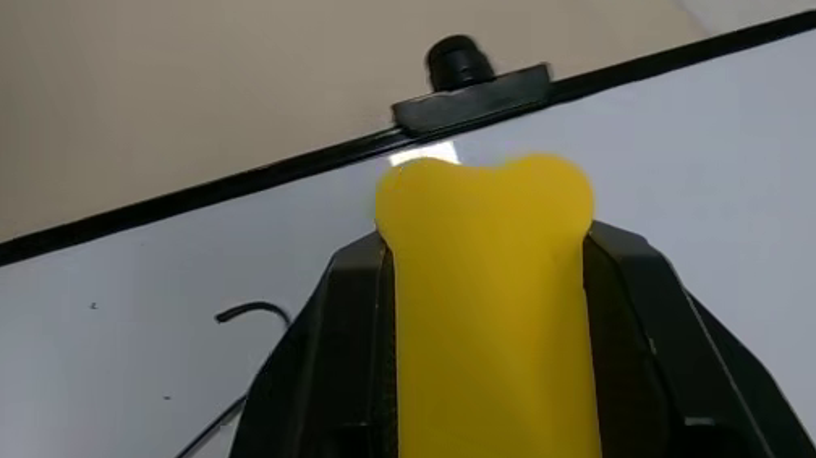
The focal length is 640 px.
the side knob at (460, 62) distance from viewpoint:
12.8 cm.
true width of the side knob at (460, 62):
1.2 cm.
